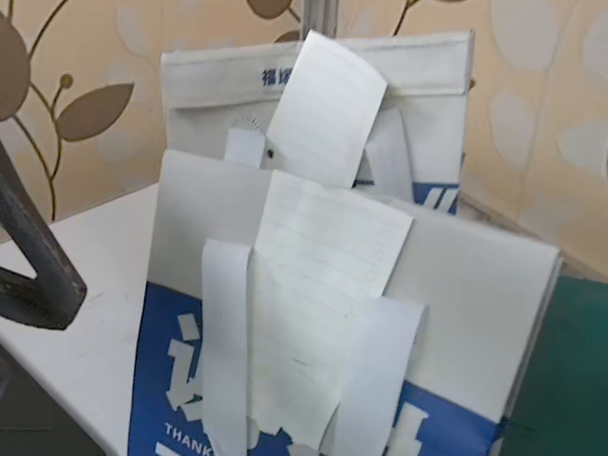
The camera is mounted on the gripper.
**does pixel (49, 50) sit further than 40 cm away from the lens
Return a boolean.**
True

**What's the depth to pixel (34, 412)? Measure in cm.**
It's roughly 49.0 cm from the lens.

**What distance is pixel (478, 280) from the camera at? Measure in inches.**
It's about 12.5 in away.

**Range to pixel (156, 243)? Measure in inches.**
Roughly 14.5 in.

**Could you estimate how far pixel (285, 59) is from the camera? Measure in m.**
The depth is 0.448 m.

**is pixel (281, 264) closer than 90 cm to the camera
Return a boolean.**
True

